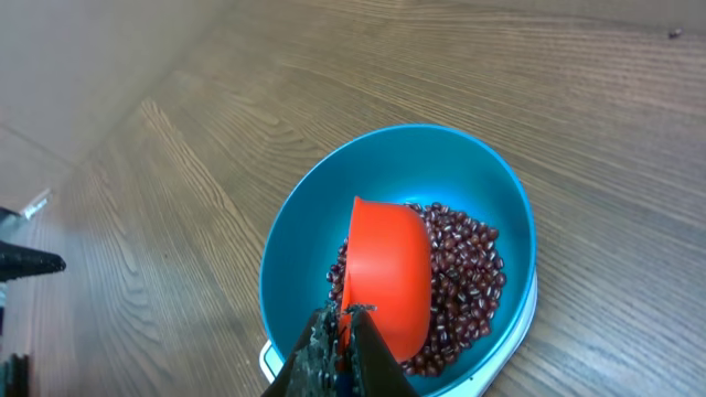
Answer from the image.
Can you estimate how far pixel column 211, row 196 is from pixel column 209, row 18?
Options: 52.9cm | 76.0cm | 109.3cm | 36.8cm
52.9cm
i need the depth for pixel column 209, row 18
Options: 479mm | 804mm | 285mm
804mm
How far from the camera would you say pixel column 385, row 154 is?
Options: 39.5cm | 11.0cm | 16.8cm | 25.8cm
25.8cm
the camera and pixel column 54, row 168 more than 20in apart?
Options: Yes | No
Yes
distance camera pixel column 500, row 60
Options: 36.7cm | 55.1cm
36.7cm
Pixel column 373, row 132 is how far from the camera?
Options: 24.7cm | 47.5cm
24.7cm
